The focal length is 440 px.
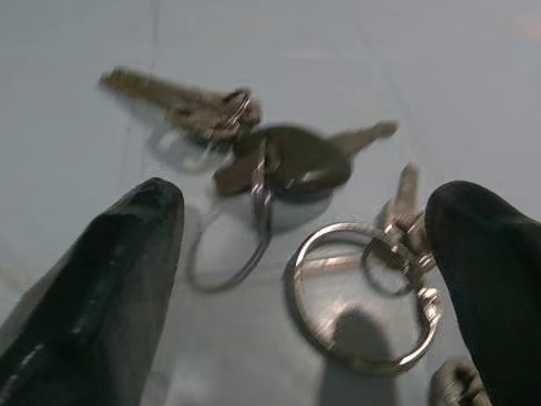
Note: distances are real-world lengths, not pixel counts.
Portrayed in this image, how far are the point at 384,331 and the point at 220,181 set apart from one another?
62 mm

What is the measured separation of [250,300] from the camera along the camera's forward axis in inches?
4.48

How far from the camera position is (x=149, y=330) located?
0.267ft

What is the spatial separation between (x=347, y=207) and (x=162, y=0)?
14.1cm

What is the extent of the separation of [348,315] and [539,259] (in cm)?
5.8

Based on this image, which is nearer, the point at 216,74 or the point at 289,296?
the point at 289,296

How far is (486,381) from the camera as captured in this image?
0.281 ft

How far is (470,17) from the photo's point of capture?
29.0cm

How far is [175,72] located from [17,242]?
8.8 cm

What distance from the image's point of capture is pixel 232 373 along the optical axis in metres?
0.101

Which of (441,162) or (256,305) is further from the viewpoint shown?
(441,162)

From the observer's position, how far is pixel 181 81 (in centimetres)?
16.6

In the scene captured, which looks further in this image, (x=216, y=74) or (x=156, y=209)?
(x=216, y=74)

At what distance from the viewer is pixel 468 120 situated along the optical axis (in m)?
0.197

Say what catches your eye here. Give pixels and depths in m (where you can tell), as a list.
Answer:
- keys (281,163): 0.139 m
- large ring (357,294)

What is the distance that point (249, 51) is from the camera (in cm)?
19.3

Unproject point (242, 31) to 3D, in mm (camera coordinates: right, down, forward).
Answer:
(-14, -81, 204)

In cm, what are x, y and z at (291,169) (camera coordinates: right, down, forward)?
(0.6, -1.1, 13.8)
